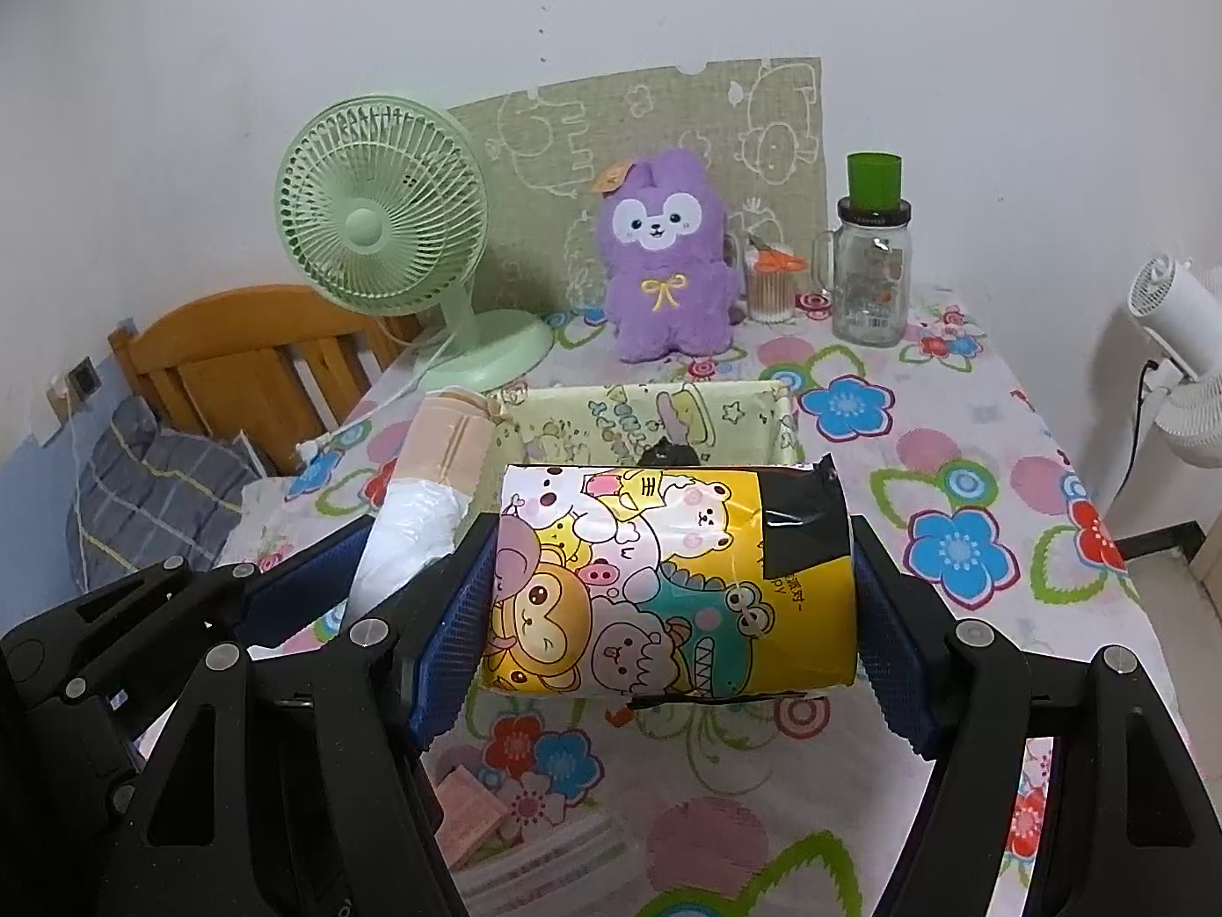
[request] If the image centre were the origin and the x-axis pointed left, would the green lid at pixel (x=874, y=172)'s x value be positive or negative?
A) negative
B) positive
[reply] A
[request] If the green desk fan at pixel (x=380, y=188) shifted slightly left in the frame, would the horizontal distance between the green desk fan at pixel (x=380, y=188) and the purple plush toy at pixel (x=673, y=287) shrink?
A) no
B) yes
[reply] A
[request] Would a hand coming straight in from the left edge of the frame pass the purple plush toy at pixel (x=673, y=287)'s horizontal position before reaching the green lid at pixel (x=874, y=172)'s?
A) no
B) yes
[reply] B
